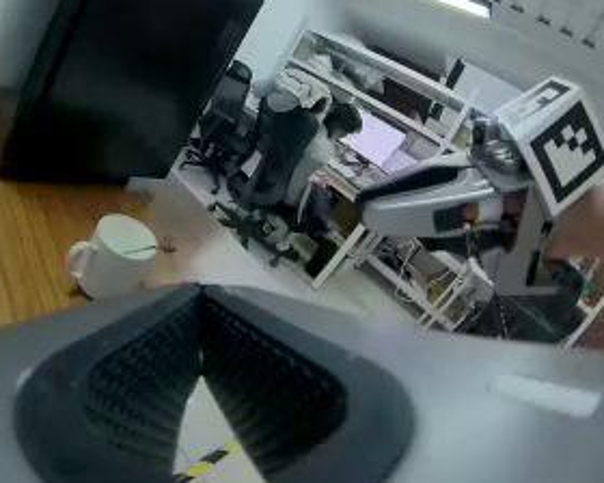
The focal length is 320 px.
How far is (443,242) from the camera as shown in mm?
289

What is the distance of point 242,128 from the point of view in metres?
3.050

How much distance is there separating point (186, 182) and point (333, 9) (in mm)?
2891

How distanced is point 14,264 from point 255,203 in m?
1.696

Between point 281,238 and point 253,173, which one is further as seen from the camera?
point 281,238

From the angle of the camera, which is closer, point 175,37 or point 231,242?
point 175,37

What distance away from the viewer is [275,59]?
315.5 centimetres

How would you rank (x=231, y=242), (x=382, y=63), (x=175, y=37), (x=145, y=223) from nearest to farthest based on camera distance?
(x=175, y=37) < (x=145, y=223) < (x=231, y=242) < (x=382, y=63)

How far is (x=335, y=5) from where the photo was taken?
3436 mm

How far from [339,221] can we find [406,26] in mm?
2493

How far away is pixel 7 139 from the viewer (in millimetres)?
337

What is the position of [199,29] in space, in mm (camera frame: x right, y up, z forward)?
(-164, 368, 468)

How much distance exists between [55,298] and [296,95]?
160.9cm

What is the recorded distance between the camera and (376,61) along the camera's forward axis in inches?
128.45

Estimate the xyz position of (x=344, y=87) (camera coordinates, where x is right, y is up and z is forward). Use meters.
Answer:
(0.510, 1.561, 3.247)

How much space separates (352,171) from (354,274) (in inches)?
37.46

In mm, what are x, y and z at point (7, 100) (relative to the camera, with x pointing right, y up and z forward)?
(-441, 190, 328)

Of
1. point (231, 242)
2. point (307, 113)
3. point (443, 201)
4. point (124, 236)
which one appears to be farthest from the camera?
point (307, 113)

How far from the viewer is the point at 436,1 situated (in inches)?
126.31

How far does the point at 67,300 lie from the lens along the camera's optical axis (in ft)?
1.137

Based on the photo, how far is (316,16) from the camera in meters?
3.263

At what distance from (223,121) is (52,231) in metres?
2.485

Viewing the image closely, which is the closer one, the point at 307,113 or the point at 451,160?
the point at 451,160
